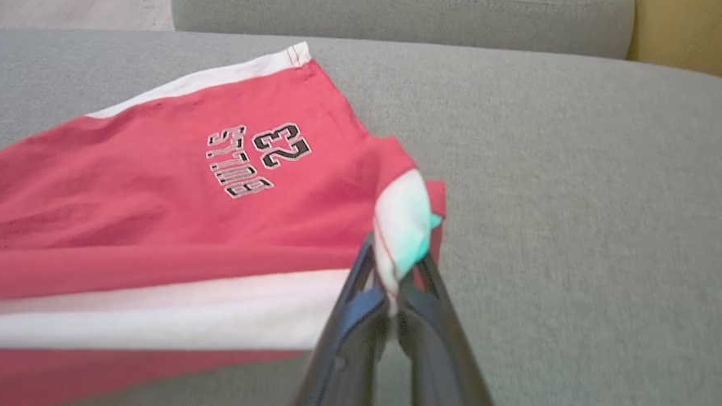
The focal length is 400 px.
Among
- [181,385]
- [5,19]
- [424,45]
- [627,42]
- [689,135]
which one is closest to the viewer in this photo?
[181,385]

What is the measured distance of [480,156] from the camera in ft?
0.84

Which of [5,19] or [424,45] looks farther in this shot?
[5,19]

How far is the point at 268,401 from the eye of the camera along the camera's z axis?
197 millimetres

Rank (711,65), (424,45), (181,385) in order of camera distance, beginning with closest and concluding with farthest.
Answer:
1. (181,385)
2. (424,45)
3. (711,65)

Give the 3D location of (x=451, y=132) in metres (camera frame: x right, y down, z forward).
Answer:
(0.061, -0.047, 0.268)

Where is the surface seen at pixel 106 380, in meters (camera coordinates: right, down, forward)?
(-0.124, 0.087, 0.201)

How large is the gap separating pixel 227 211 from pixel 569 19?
1.284 ft

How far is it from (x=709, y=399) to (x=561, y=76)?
231 millimetres

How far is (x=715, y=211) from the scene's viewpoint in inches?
9.05

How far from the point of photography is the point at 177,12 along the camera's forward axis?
1.612 ft

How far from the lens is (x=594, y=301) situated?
20.8 centimetres

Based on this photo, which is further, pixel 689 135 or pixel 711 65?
pixel 711 65

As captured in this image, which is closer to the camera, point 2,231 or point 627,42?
point 2,231

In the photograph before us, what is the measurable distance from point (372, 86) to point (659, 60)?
344 millimetres

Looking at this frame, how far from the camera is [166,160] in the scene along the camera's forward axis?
0.863ft

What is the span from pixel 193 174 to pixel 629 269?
26.3 centimetres

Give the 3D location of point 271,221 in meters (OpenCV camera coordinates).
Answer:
(-0.049, 0.011, 0.228)

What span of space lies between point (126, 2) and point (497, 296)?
3.766ft

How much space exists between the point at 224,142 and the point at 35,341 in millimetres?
150

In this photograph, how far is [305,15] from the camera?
45.1cm

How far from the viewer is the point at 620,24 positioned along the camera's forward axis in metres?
0.41

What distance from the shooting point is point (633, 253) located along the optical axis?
0.722ft
